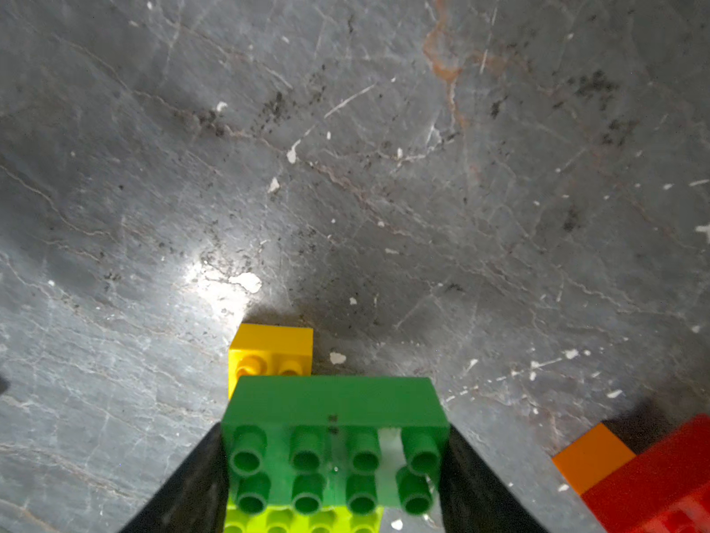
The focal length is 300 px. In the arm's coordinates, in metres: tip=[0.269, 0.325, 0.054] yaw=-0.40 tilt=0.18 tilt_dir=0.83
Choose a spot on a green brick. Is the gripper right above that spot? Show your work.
Green brick: at (330, 441)
Where the gripper would land: (340, 437)
Offset right in the picture ~ -0.003 m
Offset up in the picture ~ 0.004 m
Picture right, in the arm's axes = (cos(yaw), sin(yaw)) = (cos(-0.40), sin(-0.40)) = (0.921, -0.389)
Picture up, in the arm's axes = (-sin(yaw), cos(yaw)) = (0.389, 0.921)
Move = offset right * picture right + offset up * picture up = -0.003 * (0.921, -0.389) + 0.004 * (0.389, 0.921) = (-0.001, 0.005) m
Target = tip + move = (0.269, 0.325) + (-0.001, 0.005) = (0.268, 0.330) m
Distance to move = sqrt((-0.001)**2 + 0.005**2) = 0.005 m
Lined up (within 0.02 m)? 0.005 < 0.02, so yes
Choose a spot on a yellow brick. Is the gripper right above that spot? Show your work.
Yellow brick: at (268, 350)
Where the gripper would land: (340, 437)
Offset right in the picture ~ -0.026 m
Offset up in the picture ~ 0.015 m
Picture right, in the arm's axes = (cos(yaw), sin(yaw)) = (cos(-0.40), sin(-0.40)) = (0.921, -0.389)
Picture up, in the arm's axes = (-sin(yaw), cos(yaw)) = (0.389, 0.921)
Move = offset right * picture right + offset up * picture up = -0.026 * (0.921, -0.389) + 0.015 * (0.389, 0.921) = (-0.018, 0.024) m
Target = tip + move = (0.269, 0.325) + (-0.018, 0.024) = (0.251, 0.349) m
Distance to move = sqrt((-0.018)**2 + 0.024**2) = 0.030 m
Lined up (within 0.02 m)? 0.030 >= 0.02, so no
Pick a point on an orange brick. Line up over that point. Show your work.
Orange brick: at (597, 454)
Where the gripper would land: (340, 437)
Offset right in the picture ~ 0.133 m
Offset up in the picture ~ -0.051 m
Picture right, in the arm's axes = (cos(yaw), sin(yaw)) = (cos(-0.40), sin(-0.40)) = (0.921, -0.389)
Picture up, in the arm's axes = (-sin(yaw), cos(yaw)) = (0.389, 0.921)
Move = offset right * picture right + offset up * picture up = 0.133 * (0.921, -0.389) + (-0.051) * (0.389, 0.921) = (0.103, -0.099) m
Target = tip + move = (0.269, 0.325) + (0.103, -0.099) = (0.372, 0.226) m
Distance to move = sqrt(0.103**2 + (-0.099)**2) = 0.143 m
Already lined up (within 0.02 m)? 0.143 >= 0.02, so no
